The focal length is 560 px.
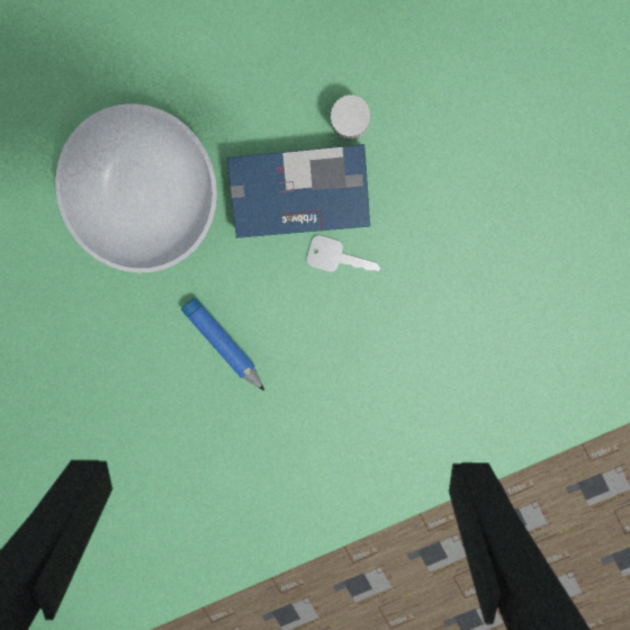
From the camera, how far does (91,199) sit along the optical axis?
41.8 centimetres

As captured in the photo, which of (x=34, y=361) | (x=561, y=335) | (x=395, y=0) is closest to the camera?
(x=395, y=0)

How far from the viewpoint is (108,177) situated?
0.421 metres

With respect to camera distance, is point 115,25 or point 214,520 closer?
point 115,25

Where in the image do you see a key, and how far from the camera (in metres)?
[333, 255], 0.423 metres

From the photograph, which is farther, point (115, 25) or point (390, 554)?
point (390, 554)

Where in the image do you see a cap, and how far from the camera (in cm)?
(350,117), 37.6 cm

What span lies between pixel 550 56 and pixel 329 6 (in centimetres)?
15.8

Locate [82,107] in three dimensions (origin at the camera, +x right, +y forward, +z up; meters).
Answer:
(-0.173, 0.418, 0.155)

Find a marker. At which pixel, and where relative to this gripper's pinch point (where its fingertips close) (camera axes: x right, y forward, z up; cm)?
(222, 342), offset (-6.2, 29.0, 1.9)

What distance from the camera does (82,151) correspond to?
401 mm

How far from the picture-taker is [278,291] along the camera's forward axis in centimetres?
43.5

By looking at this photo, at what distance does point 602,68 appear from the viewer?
1.272 feet

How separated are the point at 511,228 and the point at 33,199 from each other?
364 mm

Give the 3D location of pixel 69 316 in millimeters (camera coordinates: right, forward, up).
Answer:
(-198, 451, -1)

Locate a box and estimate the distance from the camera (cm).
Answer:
(299, 191), 38.7 cm

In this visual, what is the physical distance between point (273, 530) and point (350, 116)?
13.24 inches

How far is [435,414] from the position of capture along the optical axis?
445 mm

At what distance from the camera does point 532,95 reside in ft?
1.293

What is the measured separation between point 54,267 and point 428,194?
0.295 meters

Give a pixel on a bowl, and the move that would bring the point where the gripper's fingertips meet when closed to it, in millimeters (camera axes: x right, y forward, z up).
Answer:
(136, 188), offset (-126, 282, 136)

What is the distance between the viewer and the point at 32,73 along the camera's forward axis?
415mm
